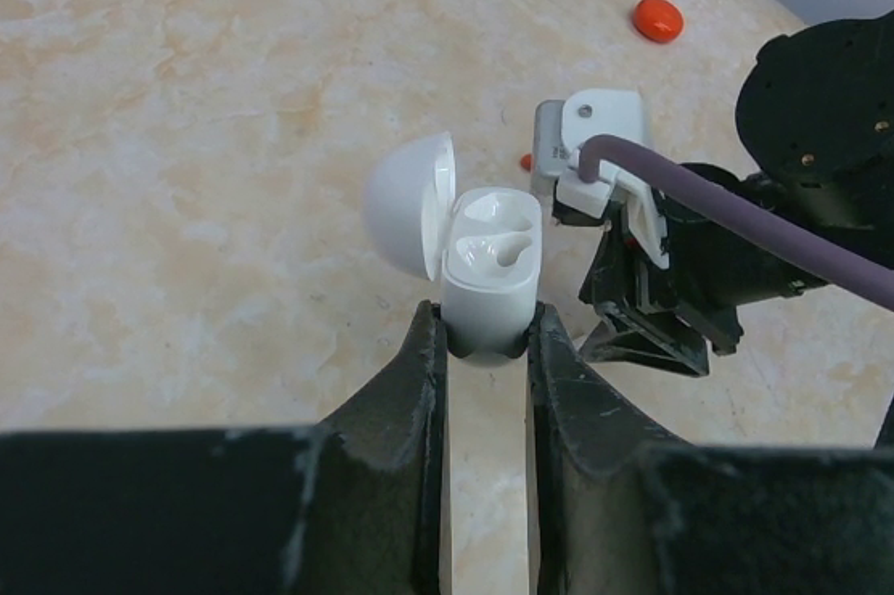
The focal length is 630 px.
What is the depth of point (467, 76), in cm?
49.9
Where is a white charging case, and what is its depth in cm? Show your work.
Position in the image: (479, 238)
Endpoints: (400, 148), (529, 324)
Size in the image = sqrt((529 - 400)^2 + (324 - 148)^2) = 218 px
True size ≈ 4.5 cm
Distance = focal length * true size / size in the image = 630 * 4.5 / 218 = 13.0 cm
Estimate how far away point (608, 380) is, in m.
0.403
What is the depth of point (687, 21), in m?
0.632
